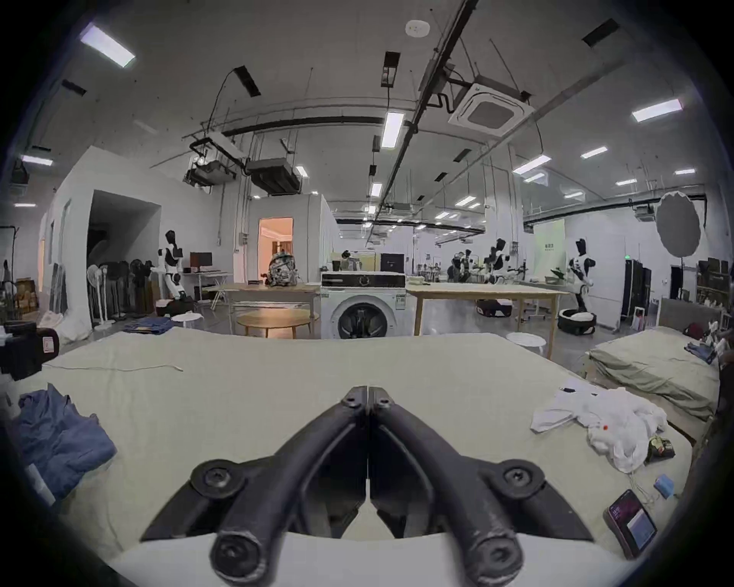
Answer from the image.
- What's the depth to the spot at pixel 254,197?
- From the viewpoint of this photo, the spot at pixel 254,197 is 5.86 m away.
- Tell me if the spot at pixel 235,293 is beyond 0.77 m from the camera.
- yep
- Guess how far the spot at pixel 475,451 is from the lens.
- From where the picture was taken, the spot at pixel 475,451 is about 0.30 m away.
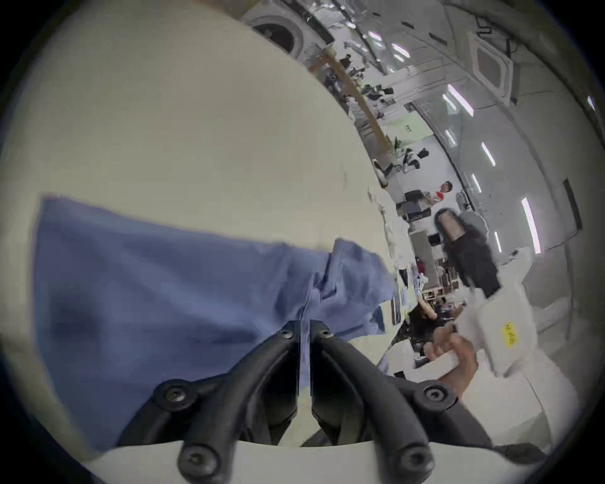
- What's the depth to the spot at pixel 320,162?
- From the viewpoint of this photo, the spot at pixel 320,162 is 0.34 m away.
- Tell me if the spot at pixel 272,222 is beyond 0.11 m from the camera.
- yep
- Guess how far the spot at pixel 146,235 is from the lens.
- From where the picture was taken, the spot at pixel 146,235 is about 0.09 m away.
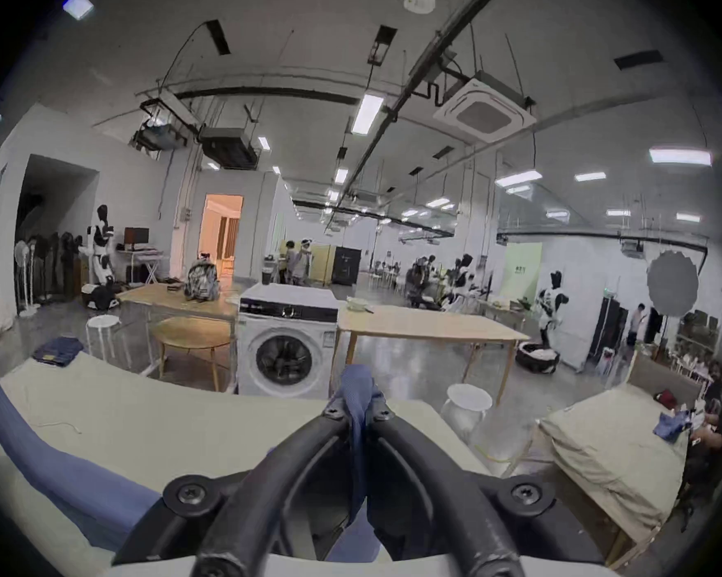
- What's the depth to the spot at pixel 518,276?
- From the viewpoint of this photo, the spot at pixel 518,276 is 4.15 m away.
- Tell me if the spot at pixel 510,390 is beyond 4 m from the camera.
- nope
- Guess how far the spot at pixel 514,427 is from the lens.
- From where the picture was taken, the spot at pixel 514,427 is about 1.61 m away.
